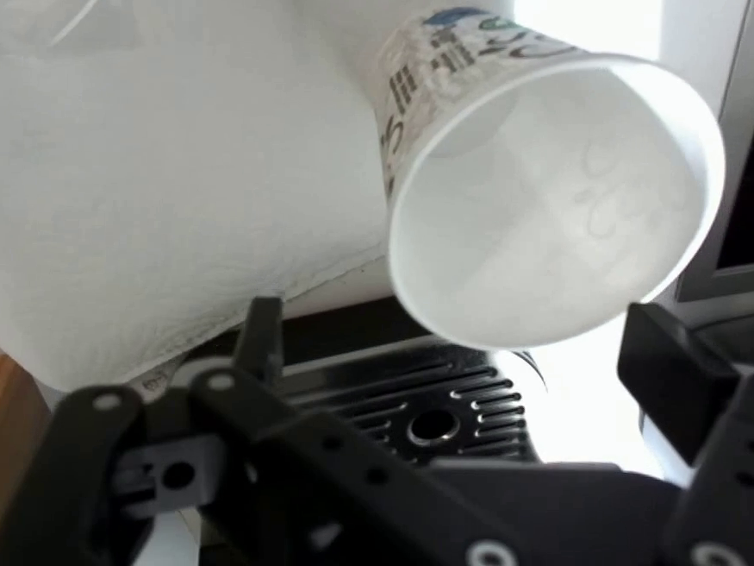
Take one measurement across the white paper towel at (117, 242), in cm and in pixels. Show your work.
True span: about 14.8 cm
Edge pixels: (44, 57), (163, 358)
Apparent span = sqrt((163 - 44)^2 + (358 - 57)^2) = 324 px
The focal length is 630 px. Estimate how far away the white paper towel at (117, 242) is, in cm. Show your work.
Distance from the camera = focal length * true span / apparent span = 630 * 14.8 / 324 = 28.8 cm
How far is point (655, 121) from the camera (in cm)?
17.3
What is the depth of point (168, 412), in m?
0.115
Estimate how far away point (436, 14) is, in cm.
23.1
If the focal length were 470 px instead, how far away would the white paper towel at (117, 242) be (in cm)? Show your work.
Distance from the camera = focal length * true span / apparent span = 470 * 14.8 / 324 = 21.5 cm
